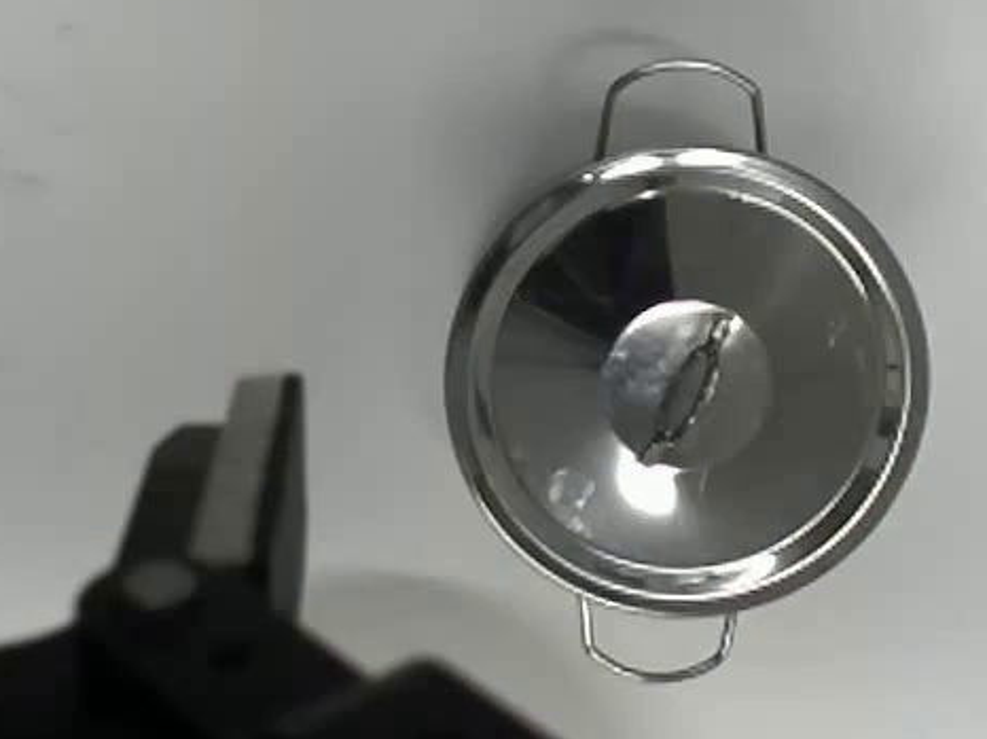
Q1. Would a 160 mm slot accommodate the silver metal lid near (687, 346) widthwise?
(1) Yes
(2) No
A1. 1

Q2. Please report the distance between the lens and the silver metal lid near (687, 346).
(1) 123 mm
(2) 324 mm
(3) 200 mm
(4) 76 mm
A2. 2

